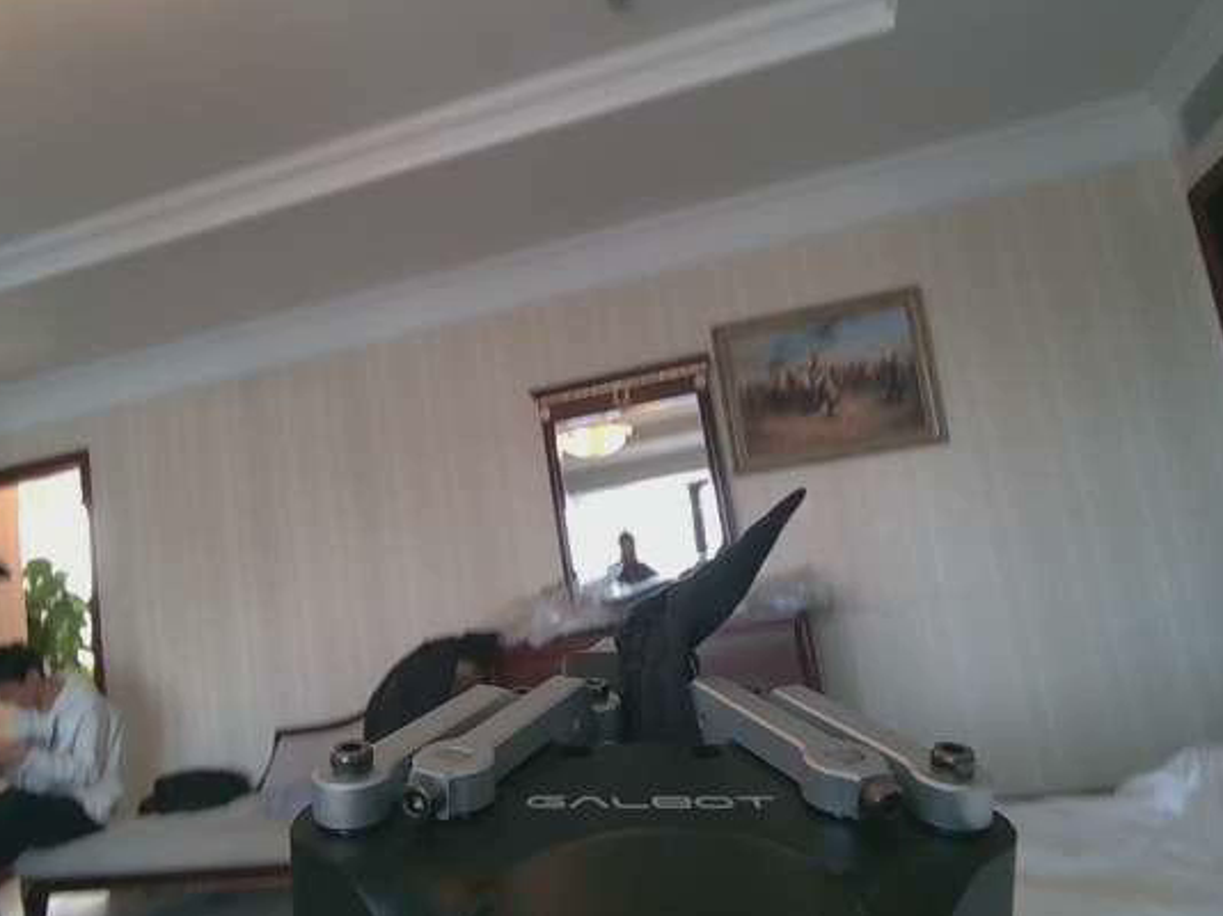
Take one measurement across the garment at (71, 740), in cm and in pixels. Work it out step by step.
Physical size ~ 43.5 cm
Edges: (17, 717), (120, 762)
Size in pixels = sqrt((120 - 17)**2 + (762 - 717)**2) = 112 px
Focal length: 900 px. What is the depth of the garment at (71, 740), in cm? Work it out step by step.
Distance from the camera = focal length * physical size / size in pixels = 900 * 43.5 / 112 = 349.6 cm
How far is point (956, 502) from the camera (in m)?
3.356
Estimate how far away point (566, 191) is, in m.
3.364
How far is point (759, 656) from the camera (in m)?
3.019
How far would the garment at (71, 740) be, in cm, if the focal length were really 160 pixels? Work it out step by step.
Distance from the camera = focal length * physical size / size in pixels = 160 * 43.5 / 112 = 62.1 cm
